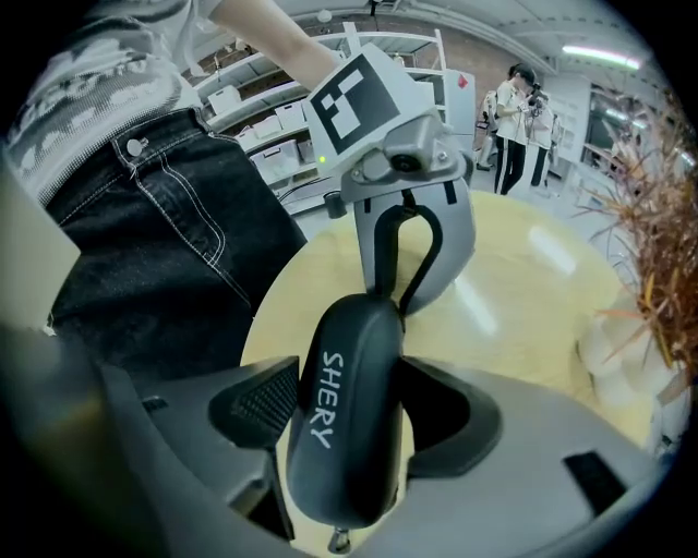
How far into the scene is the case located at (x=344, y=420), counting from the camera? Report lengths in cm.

6 centimetres.

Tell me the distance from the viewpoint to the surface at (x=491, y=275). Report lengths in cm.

16 centimetres.

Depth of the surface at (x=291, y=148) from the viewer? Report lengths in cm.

124 centimetres.

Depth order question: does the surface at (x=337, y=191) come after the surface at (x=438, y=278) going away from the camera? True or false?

True.

